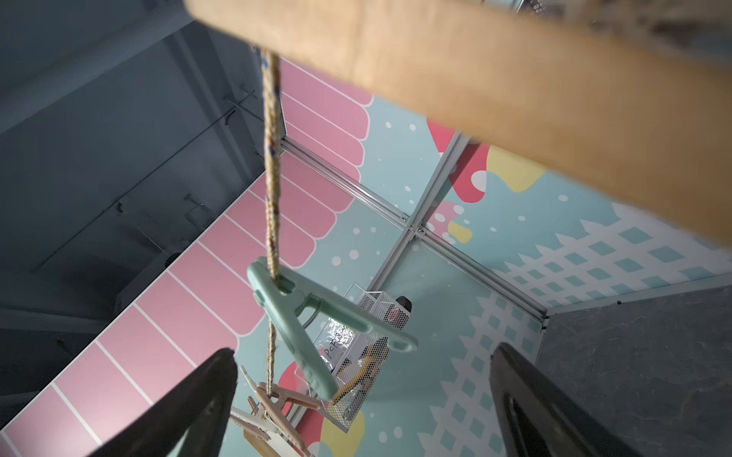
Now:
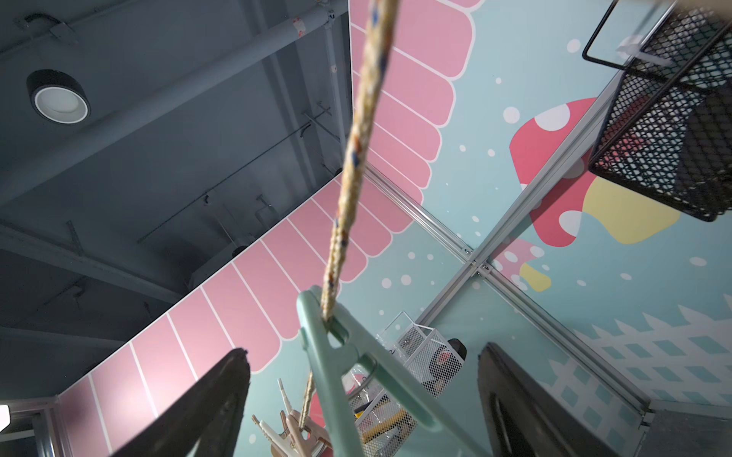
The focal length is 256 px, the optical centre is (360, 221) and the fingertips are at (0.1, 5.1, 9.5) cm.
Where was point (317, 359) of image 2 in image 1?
[272, 309]
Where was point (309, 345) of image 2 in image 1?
[263, 300]
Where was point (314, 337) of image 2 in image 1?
[267, 293]
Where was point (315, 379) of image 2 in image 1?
[274, 326]
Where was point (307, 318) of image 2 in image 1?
[259, 281]
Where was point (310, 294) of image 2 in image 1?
[257, 264]
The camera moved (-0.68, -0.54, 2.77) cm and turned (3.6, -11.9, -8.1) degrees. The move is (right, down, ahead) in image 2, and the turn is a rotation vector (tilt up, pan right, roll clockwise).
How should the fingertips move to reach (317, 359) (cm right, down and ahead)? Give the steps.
Same point in image 1: (272, 309)
Lens distortion: small
Corrected for the turn = (272, 309) rotated by (-3.6, 11.9, 8.1) degrees = (315, 313)
Shift in y = 313 - 359 = -46 px
Pixels from centre = 313 - 221 = 92 px
Depth = (focal length * move down - pixels from centre * move ahead) / shift = (256 * (-0.54) - 92 * 2.77) / (-46) = (-138.24 - 254.84) / (-46) = -393.08 / (-46) = 8.5 cm
Right of the camera ≈ -1.4 cm
Down from the camera ≈ 4.3 cm
From the fingertips = (right, down, depth) - fingertips = (-1.4, 4.3, 8.5) - (0.1, 5.1, 9.5) = (-1.5, -0.8, -1.0) cm
Would closing now pinch that exact spot? maybe
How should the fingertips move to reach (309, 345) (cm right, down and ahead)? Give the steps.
Same point in image 1: (263, 300)
Lens distortion: small
Corrected for the turn = (263, 300) rotated by (-3.6, 11.9, 8.1) degrees = (308, 302)
Shift in y = 302 - 345 = -43 px
Pixels from centre = 302 - 221 = 81 px
Depth = (focal length * move down - pixels from centre * move ahead) / shift = (256 * (-0.54) - 81 * 2.77) / (-43) = (-138.24 - 224.37) / (-43) = -362.61 / (-43) = 8.4 cm
Right of the camera ≈ -1.7 cm
Down from the camera ≈ 3.8 cm
From the fingertips = (right, down, depth) - fingertips = (-1.7, 3.8, 8.4) - (0.1, 5.1, 9.5) = (-1.8, -1.3, -1.1) cm
Would closing now pinch that exact spot? maybe
